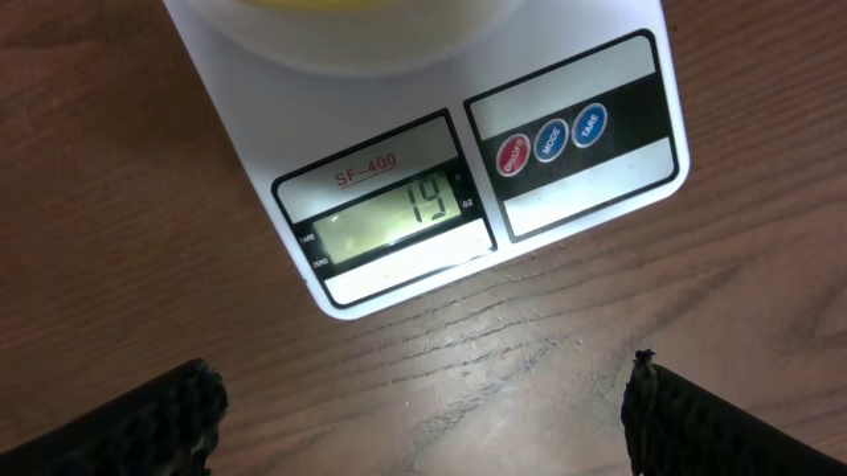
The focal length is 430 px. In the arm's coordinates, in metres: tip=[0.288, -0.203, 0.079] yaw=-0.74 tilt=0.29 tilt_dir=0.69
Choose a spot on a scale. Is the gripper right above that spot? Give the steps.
Scale: pixel (433, 164)
Going straight down, the gripper lands at: (417, 293)
Error right in the image ~ 0.005 m
Error up in the image ~ 0.049 m
Image right, in the arm's axes = (cos(yaw), sin(yaw)) = (cos(-0.74), sin(-0.74)) = (0.738, -0.674)
Image up, in the arm's axes = (-sin(yaw), cos(yaw)) = (0.674, 0.738)
Move = error right * image right + error up * image up = 0.005 * (0.738, -0.674) + 0.049 * (0.674, 0.738) = (0.037, 0.033) m
Goal = tip + move = (0.288, -0.203) + (0.037, 0.033) = (0.325, -0.170) m
Distance to move = sqrt(0.037**2 + 0.033**2) = 0.050 m
Lined up (within 0.02 m)? 0.050 >= 0.02, so no
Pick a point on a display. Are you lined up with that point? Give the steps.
Display: pixel (416, 205)
Going straight down, the gripper lands at: (417, 293)
Error right in the image ~ -0.001 m
Error up in the image ~ 0.035 m
Image right, in the arm's axes = (cos(yaw), sin(yaw)) = (cos(-0.74), sin(-0.74)) = (0.738, -0.674)
Image up, in the arm's axes = (-sin(yaw), cos(yaw)) = (0.674, 0.738)
Move = error right * image right + error up * image up = -0.001 * (0.738, -0.674) + 0.035 * (0.674, 0.738) = (0.023, 0.027) m
Goal = tip + move = (0.288, -0.203) + (0.023, 0.027) = (0.311, -0.176) m
Distance to move = sqrt(0.023**2 + 0.027**2) = 0.035 m
Lined up (within 0.02 m)? 0.035 >= 0.02, so no
